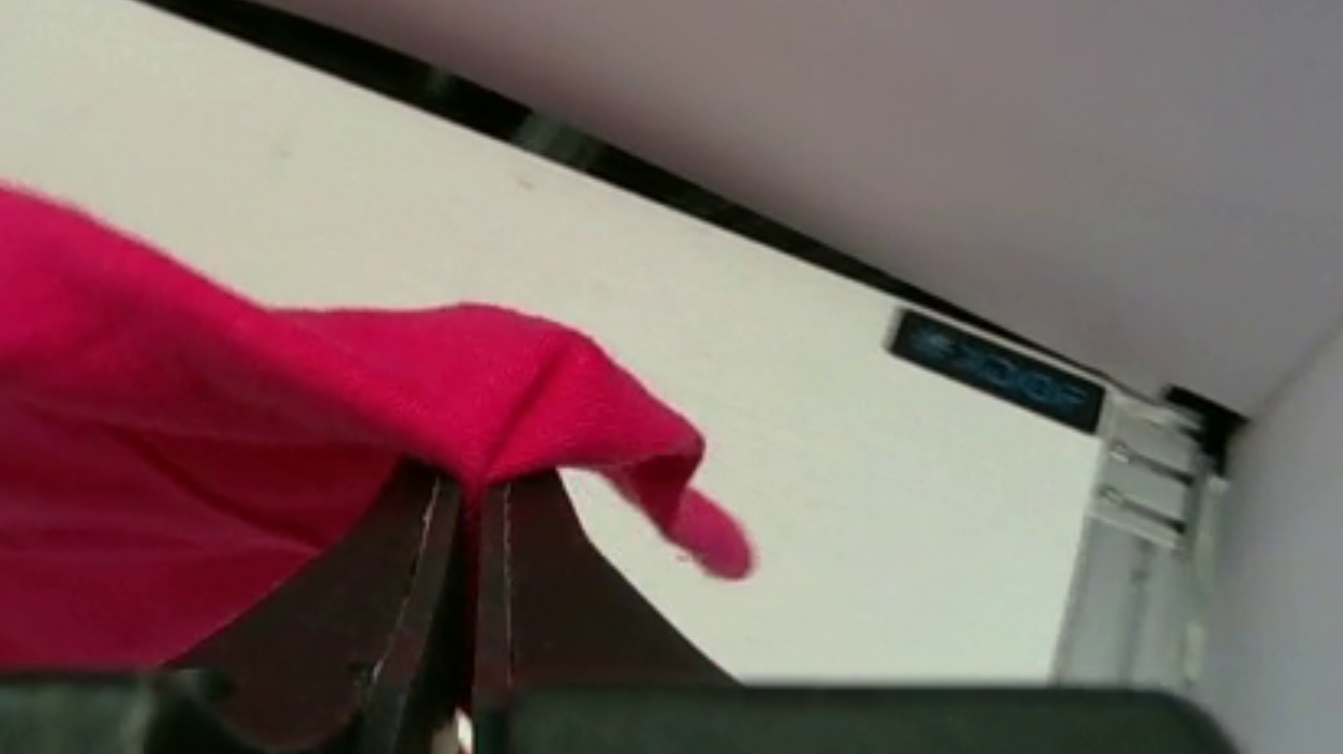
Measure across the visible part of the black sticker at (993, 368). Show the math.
True size ≈ 10.8 cm
Edges: (895, 329), (1100, 412)
Size in pixels = √((1100 − 895)² + (412 − 329)²) = 221 px
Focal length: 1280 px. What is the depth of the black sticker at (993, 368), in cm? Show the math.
Distance = focal length × true size / size in pixels = 1280 × 10.8 / 221 = 62.6 cm
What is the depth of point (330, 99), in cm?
72.9
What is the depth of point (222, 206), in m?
0.673
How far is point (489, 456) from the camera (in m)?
0.124
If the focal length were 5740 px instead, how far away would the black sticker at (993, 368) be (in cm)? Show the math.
Distance = focal length × true size / size in pixels = 5740 × 10.8 / 221 = 280.5 cm
